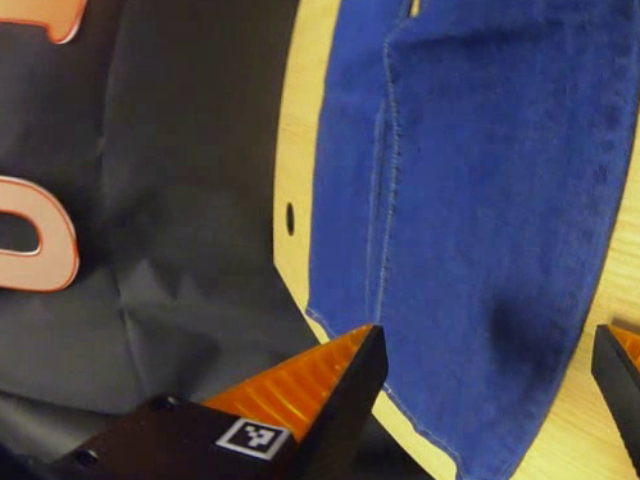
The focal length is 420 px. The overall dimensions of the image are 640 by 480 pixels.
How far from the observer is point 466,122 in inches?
8.62

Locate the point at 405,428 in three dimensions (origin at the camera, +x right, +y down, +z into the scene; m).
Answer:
(0.063, 0.211, 0.363)

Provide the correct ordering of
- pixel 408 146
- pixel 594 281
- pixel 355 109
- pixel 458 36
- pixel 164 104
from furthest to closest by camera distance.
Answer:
pixel 164 104 → pixel 355 109 → pixel 408 146 → pixel 458 36 → pixel 594 281

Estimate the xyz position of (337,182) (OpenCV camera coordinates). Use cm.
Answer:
(1.9, -7.0, 44.9)

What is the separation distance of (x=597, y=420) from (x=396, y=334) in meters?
0.197

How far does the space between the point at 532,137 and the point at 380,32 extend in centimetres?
23.4

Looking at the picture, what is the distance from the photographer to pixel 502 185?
0.195 metres

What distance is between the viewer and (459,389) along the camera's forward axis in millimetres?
256

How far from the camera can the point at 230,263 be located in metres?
0.864

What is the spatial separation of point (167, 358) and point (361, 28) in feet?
2.629

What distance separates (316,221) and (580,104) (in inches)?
16.51

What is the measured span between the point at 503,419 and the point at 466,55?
10.05 inches

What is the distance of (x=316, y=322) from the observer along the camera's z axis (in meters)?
0.605

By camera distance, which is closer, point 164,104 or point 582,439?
point 582,439

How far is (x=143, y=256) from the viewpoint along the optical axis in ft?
2.593

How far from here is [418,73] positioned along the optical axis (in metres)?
0.263

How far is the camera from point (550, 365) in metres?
0.174

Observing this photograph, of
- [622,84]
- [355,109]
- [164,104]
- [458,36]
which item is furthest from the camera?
[164,104]

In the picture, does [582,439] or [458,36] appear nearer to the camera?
[582,439]

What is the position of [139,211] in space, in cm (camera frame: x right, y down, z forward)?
(-36.4, -4.2, 75.8)

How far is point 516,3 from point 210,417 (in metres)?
0.240

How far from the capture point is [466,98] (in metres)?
0.216

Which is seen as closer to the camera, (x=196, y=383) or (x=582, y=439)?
(x=582, y=439)
